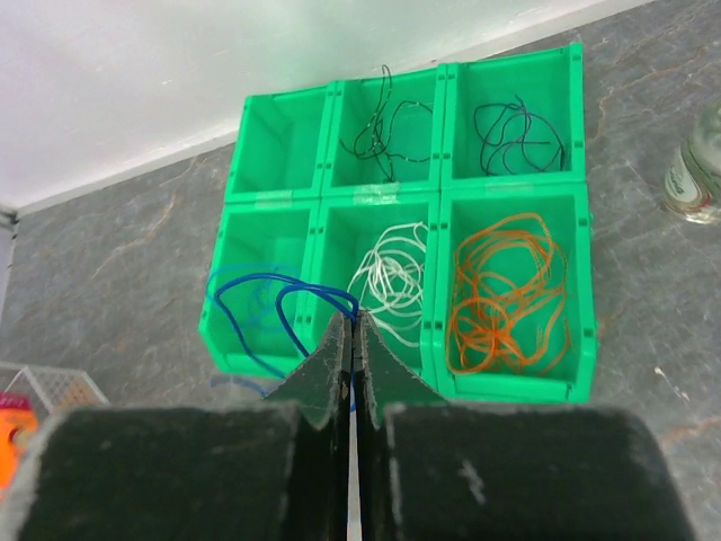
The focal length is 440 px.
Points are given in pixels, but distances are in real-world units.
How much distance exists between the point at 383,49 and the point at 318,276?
0.31 metres

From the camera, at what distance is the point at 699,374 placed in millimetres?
357

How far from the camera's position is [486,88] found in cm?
48.8

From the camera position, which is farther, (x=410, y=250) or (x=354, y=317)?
(x=410, y=250)

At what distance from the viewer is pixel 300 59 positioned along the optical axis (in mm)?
544

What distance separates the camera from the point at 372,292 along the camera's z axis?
45.7 cm

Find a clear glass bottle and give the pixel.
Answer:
(696, 169)

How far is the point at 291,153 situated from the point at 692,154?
0.43 m

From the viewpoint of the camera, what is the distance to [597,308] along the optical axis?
398mm

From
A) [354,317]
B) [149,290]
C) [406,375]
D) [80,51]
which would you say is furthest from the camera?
[149,290]

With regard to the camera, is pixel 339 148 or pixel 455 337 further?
pixel 339 148

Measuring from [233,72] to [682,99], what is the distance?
19.62 inches

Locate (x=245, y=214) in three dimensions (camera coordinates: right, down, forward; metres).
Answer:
(-0.124, -0.062, 0.480)

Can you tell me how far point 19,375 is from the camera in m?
0.52

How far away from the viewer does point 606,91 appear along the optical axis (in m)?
0.46

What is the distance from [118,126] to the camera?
622mm

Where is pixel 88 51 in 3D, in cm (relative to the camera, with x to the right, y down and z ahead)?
(-31.3, -25.5, 50.5)

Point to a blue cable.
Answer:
[254, 295]

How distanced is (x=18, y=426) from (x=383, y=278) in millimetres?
399
